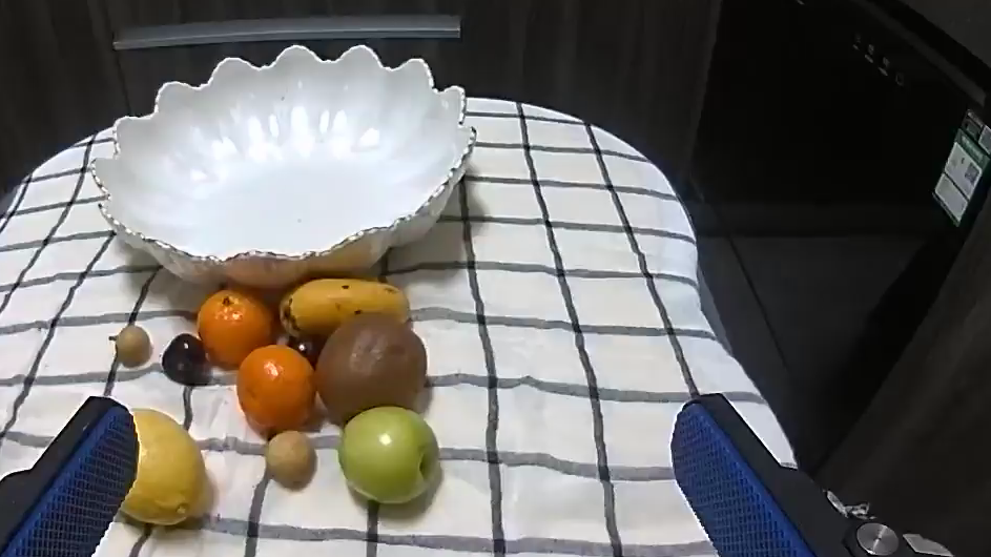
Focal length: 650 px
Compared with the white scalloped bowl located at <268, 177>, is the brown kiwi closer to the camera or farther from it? closer
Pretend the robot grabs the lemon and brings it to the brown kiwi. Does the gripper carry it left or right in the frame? right
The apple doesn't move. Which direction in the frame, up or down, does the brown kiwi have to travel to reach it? down
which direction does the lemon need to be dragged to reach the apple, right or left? right
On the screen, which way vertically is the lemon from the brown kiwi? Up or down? down
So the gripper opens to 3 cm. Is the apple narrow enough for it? nope
